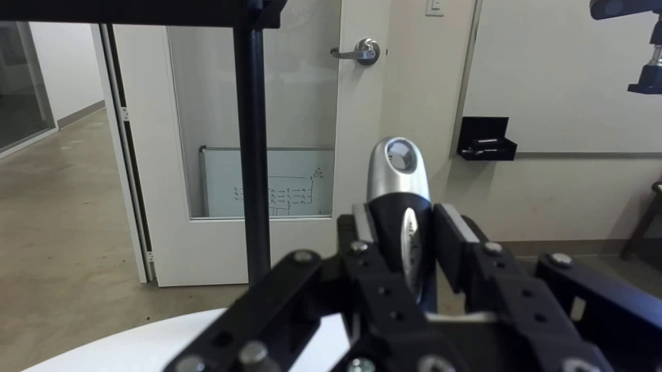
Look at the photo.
What depth would a depth sensor at the camera report for the spot at pixel (542,145)? I need it in m.
1.79
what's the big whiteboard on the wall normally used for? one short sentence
It's for writing and drawing with dry-erase markers.
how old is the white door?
Can't tell the door's age from a photo.
What distance is the ladle handle at pixel (394,227) from the camera at? I need it in m.
0.15
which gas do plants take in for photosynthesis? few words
Carbon dioxide
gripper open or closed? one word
Closed
